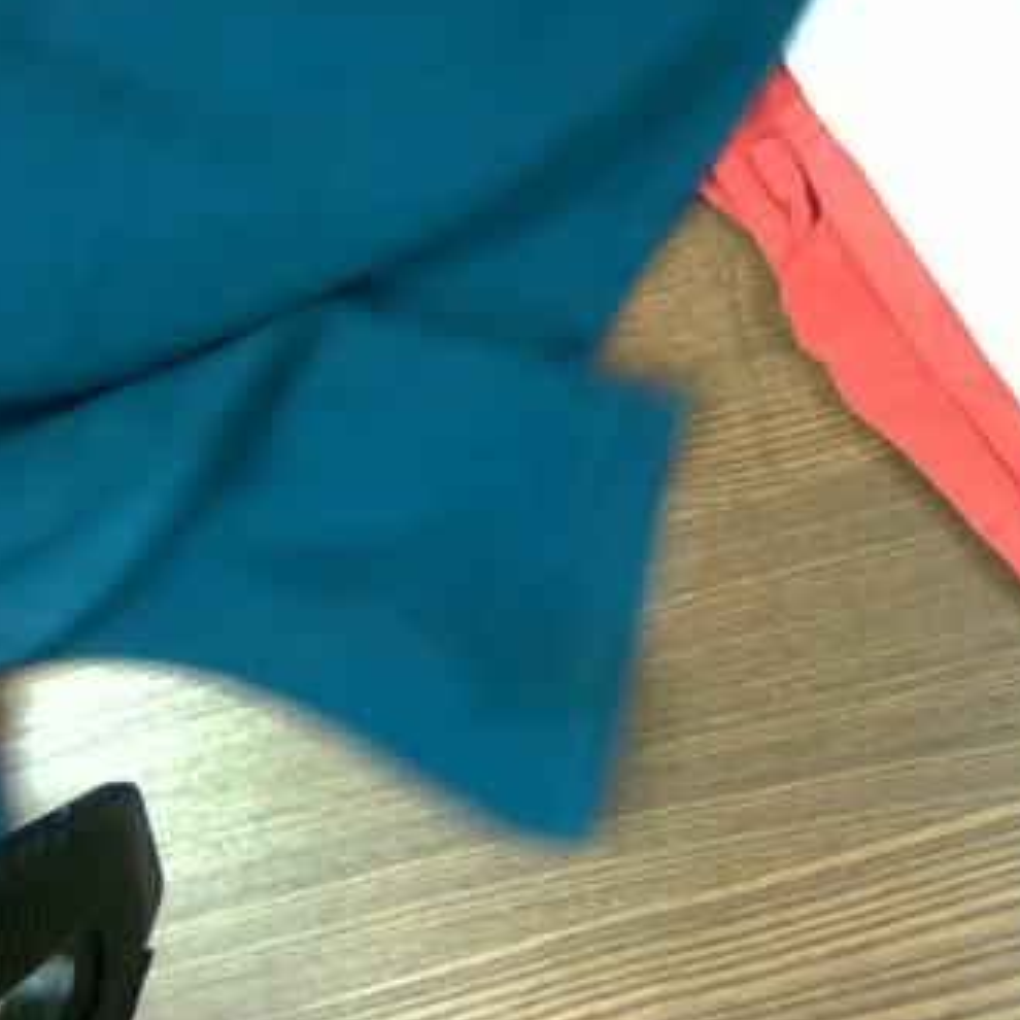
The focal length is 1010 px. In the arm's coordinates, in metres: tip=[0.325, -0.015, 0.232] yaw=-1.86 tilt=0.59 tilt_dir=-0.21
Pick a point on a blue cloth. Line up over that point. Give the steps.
Blue cloth: at (168, 230)
Going straight down, the gripper lands at: (697, 689)
Offset right in the picture ≈ -0.186 m
Offset up in the picture ≈ 0.156 m
Picture right, in the arm's axes = (cos(yaw), sin(yaw)) = (cos(-1.86), sin(-1.86)) = (-0.285, -0.958)
Picture up, in the arm's axes = (-sin(yaw), cos(yaw)) = (0.958, -0.285)
Move = offset right × picture right + offset up × picture up = -0.186 × (-0.285, -0.958) + 0.156 × (0.958, -0.285) = (0.202, 0.134) m
New position = tip + move = (0.325, -0.015) + (0.202, 0.134) = (0.527, 0.119) m
Distance to move = √(0.202² + 0.134²) = 0.242 m
Lined up before moving (within 0.02 m)? 0.242 ≥ 0.02, so no
